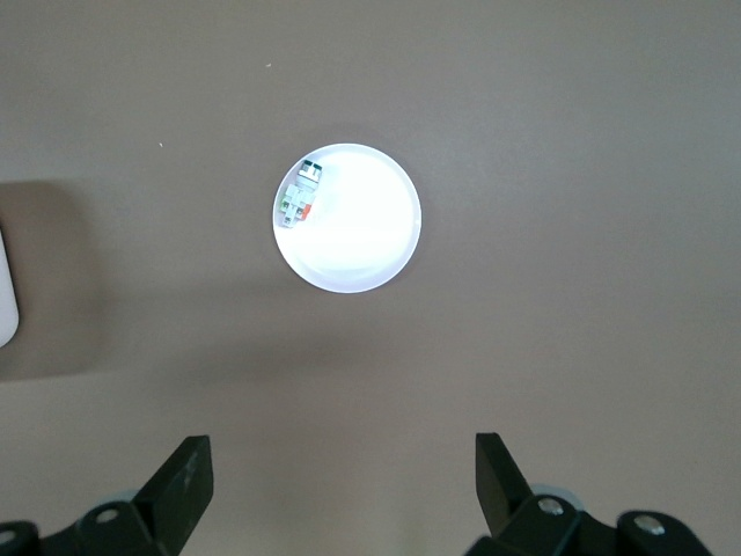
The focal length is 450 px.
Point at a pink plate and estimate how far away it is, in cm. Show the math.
Position in the image: (371, 249)
Endpoints: (272, 218), (422, 218)
Size in pixels = 422 − 272 = 150 px
True size ≈ 18.6 cm
Depth = focal length × true size / size in pixels = 450 × 18.6 / 150 = 55.8 cm
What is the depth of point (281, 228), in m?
0.563
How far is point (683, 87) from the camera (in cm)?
55.0
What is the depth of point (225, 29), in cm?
54.1
